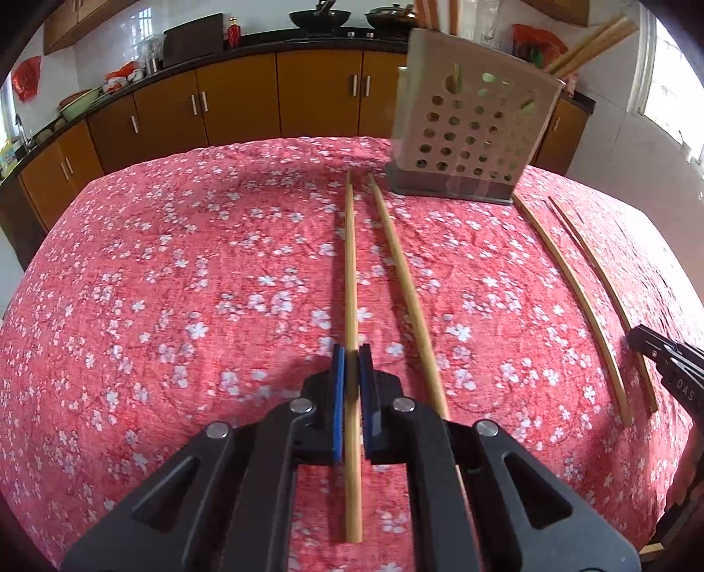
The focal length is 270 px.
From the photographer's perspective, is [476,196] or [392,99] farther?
[392,99]

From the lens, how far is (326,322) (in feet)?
0.454

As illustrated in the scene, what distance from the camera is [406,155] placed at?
19.1 cm

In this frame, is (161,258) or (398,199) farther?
(398,199)

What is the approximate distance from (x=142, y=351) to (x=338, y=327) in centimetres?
11.5

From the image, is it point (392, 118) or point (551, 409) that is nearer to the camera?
point (551, 409)

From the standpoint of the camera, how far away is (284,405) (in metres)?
0.074

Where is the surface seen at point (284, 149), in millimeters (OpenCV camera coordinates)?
(-73, -150, 262)

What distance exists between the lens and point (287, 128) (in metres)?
1.086

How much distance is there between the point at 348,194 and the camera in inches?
8.19

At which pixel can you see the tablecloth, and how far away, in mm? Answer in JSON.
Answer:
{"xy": [176, 264], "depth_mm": 158}

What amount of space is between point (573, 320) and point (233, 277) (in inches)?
9.17

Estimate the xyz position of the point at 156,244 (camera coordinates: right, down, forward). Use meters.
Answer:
(-0.151, -0.033, 0.169)

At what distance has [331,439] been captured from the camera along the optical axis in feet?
0.211

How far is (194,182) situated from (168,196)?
0.031m

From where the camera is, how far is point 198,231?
17.8 centimetres

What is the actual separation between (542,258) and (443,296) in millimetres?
111

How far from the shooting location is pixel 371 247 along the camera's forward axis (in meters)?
0.175
